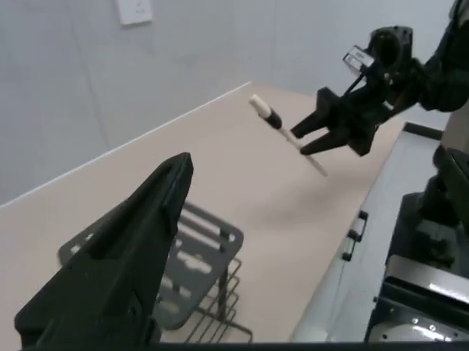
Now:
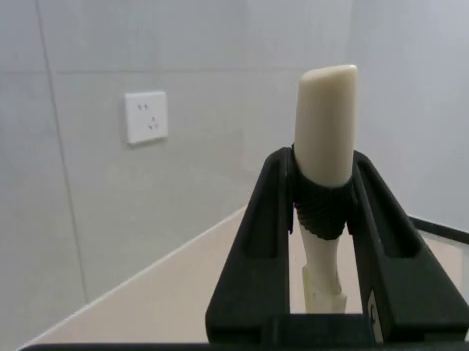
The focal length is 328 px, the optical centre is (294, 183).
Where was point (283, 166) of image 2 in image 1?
on the gripper
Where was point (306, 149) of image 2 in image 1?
moved
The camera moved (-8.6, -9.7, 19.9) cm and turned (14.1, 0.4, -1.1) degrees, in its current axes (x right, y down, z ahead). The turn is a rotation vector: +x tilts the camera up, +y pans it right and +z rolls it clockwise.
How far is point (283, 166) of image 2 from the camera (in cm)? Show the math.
In image 1: it moves with the camera, so can't triangulate
Estimated depth ~ 10.1 cm
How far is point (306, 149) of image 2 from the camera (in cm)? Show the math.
In image 1: it moved, so can't triangulate
Estimated depth ~ 9.3 cm
